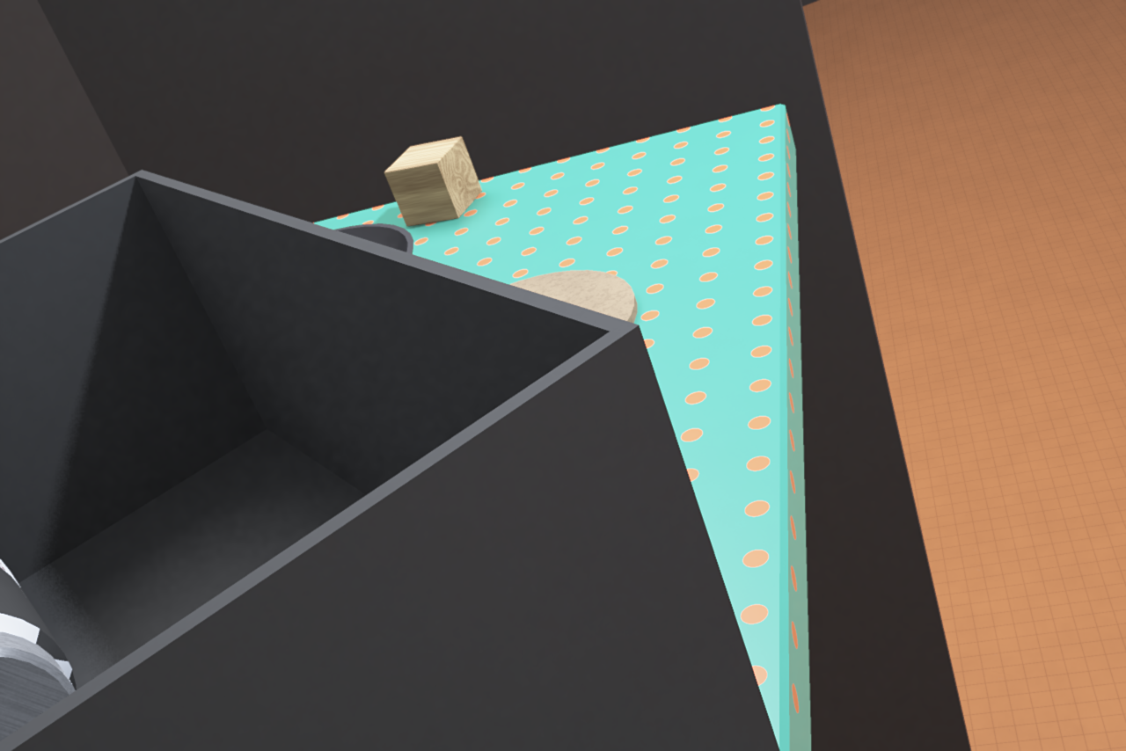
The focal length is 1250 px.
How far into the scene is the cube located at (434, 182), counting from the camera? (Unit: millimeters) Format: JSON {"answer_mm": 664}
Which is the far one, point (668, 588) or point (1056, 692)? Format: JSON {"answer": "point (1056, 692)"}
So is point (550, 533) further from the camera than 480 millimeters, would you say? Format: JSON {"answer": false}
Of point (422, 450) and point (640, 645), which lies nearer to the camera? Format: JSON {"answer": "point (640, 645)"}
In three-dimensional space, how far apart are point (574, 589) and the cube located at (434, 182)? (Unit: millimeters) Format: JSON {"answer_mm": 452}
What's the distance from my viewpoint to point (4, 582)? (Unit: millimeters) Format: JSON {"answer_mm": 382}
